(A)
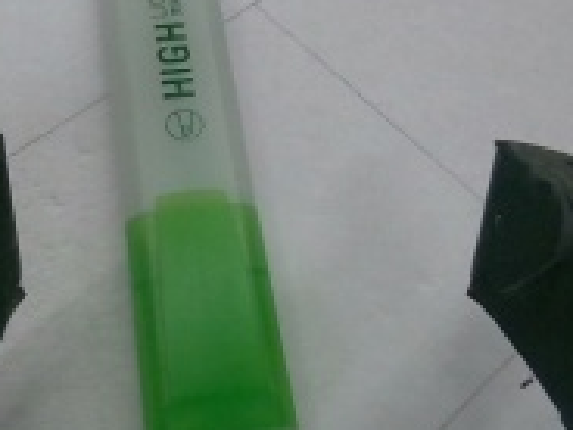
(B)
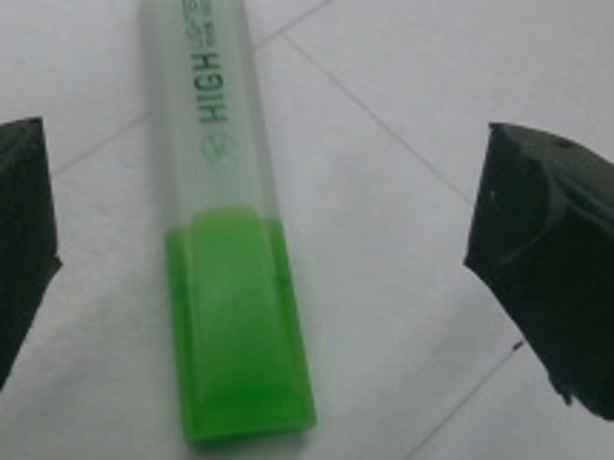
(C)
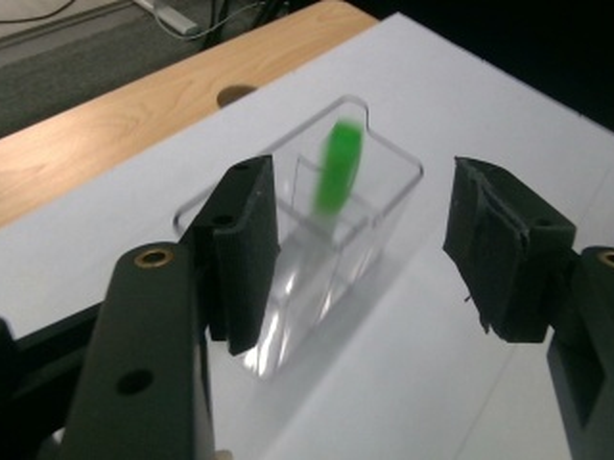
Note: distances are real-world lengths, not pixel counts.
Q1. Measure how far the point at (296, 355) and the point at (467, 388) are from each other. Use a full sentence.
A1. From the point at (296, 355) to the point at (467, 388) it is 10.6 centimetres.

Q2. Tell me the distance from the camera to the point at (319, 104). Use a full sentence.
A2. The camera depth at the point at (319, 104) is 38.9 centimetres.

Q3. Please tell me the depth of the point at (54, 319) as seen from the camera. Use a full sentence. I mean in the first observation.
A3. The distance from the camera to the point at (54, 319) comes out to 11.8 centimetres.

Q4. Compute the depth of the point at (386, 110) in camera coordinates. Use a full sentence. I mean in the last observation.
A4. The distance from the camera to the point at (386, 110) comes out to 39.6 centimetres.

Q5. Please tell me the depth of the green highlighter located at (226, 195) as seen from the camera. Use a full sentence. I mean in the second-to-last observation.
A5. The distance between the lens and the green highlighter located at (226, 195) is 12.6 centimetres.

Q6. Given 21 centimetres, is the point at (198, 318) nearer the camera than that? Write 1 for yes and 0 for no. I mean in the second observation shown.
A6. 1

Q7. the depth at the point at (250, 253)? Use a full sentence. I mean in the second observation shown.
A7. The camera is separated from the point at (250, 253) by 12.2 centimetres.

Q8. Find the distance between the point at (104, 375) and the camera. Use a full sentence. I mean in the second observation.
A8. The distance between the lens and the point at (104, 375) is 11.9 centimetres.

